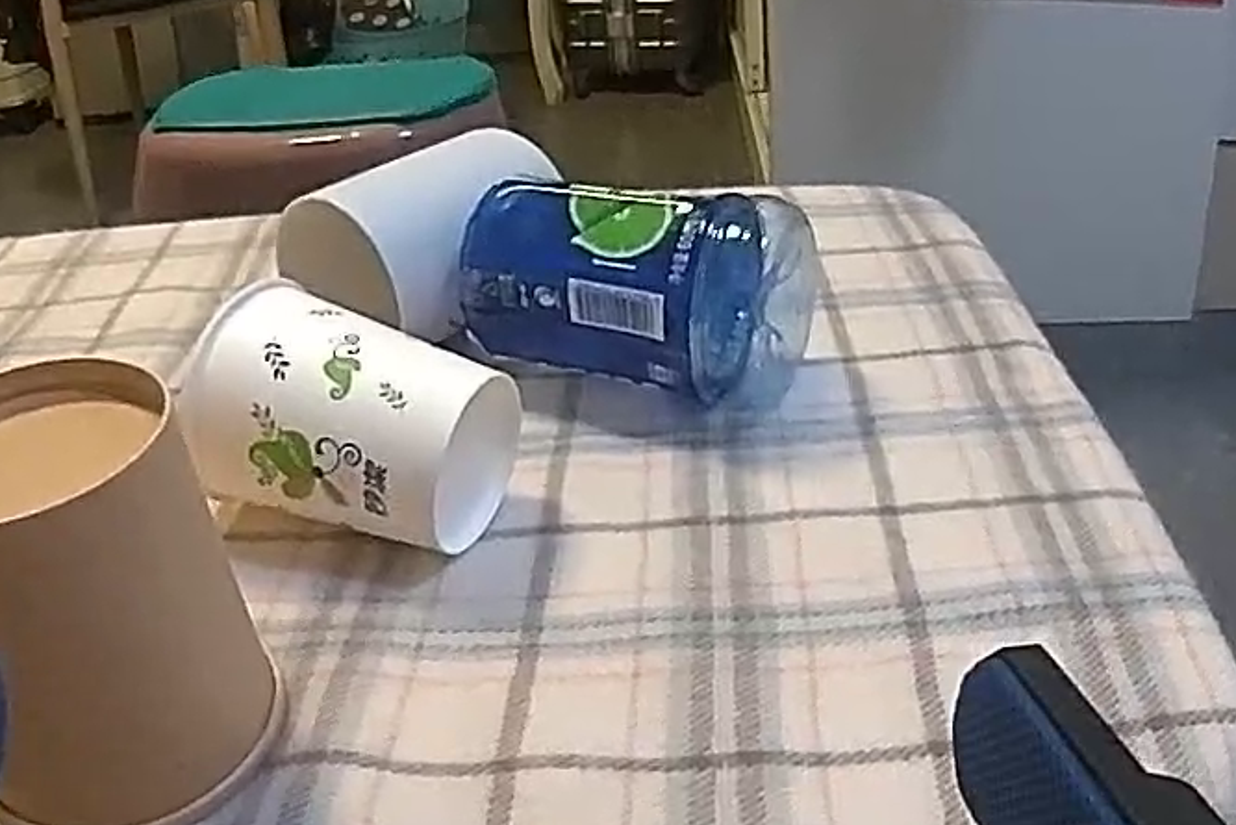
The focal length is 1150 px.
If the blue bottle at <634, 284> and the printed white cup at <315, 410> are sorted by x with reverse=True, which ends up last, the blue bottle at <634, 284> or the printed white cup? the printed white cup
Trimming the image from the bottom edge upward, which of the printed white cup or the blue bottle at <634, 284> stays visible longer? the blue bottle
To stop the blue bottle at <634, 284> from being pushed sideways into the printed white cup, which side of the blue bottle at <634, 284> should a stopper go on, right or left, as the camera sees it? left
